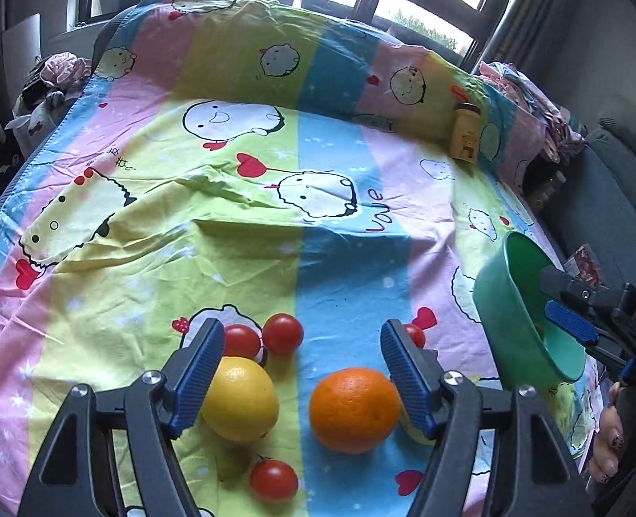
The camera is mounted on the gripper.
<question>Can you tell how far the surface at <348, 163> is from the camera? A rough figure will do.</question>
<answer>~37 cm</answer>
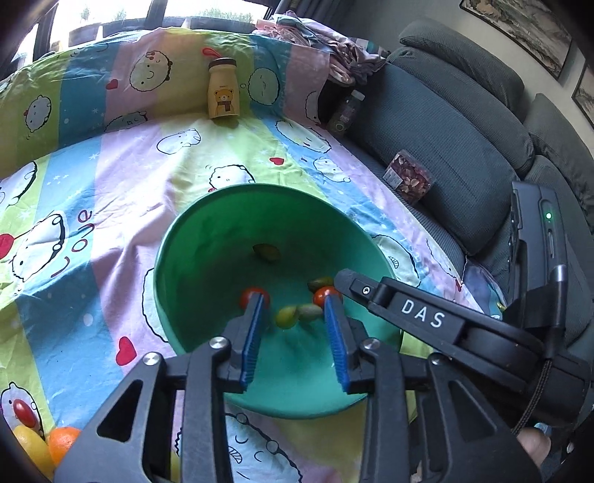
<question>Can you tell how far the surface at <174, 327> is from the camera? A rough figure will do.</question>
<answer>~11 cm</answer>
